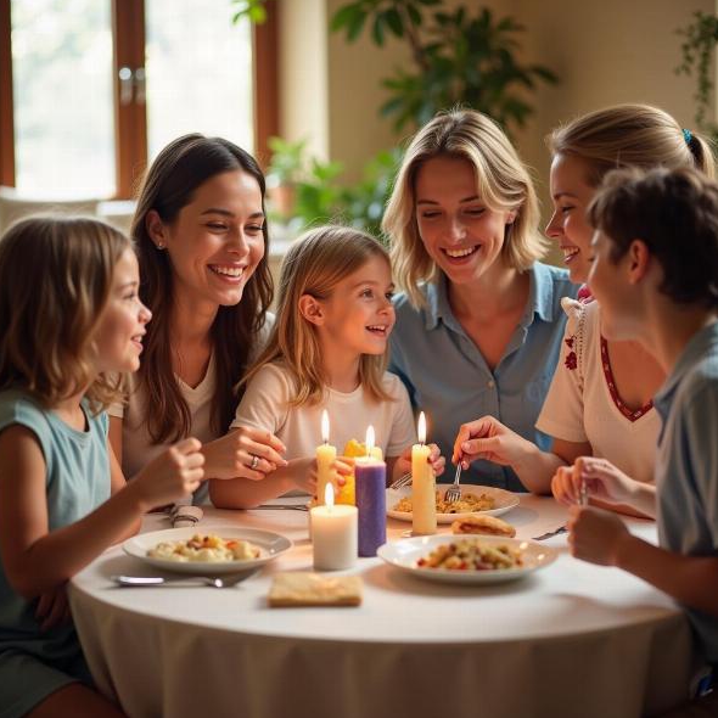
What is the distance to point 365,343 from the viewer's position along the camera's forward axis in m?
2.63

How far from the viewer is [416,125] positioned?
6.11 m

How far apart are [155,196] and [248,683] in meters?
1.45

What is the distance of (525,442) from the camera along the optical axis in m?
2.35

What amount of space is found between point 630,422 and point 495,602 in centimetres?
75

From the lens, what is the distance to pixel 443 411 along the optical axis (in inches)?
114

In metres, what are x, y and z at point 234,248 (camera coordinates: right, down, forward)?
(-0.30, -0.26, 2.59)

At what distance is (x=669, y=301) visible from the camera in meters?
1.71

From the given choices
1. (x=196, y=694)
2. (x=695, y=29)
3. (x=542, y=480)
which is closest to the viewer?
(x=196, y=694)

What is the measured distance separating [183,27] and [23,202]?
1525 millimetres

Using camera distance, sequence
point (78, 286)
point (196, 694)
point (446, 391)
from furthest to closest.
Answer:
point (446, 391)
point (78, 286)
point (196, 694)

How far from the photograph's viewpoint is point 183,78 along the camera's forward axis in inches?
252

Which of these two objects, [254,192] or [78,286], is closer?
[78,286]

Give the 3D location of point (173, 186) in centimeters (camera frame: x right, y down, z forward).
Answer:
(-44, -41, 261)

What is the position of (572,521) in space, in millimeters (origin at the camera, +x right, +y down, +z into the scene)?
(337, 257, 1726)

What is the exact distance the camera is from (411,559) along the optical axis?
178 centimetres

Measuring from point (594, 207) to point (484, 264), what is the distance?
0.96 m

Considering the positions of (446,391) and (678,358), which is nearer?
(678,358)

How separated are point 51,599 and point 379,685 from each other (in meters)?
0.68

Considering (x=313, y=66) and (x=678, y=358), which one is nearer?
(x=678, y=358)

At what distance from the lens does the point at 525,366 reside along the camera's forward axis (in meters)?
2.84

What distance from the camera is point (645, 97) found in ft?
16.5

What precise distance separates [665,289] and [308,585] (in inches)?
27.9
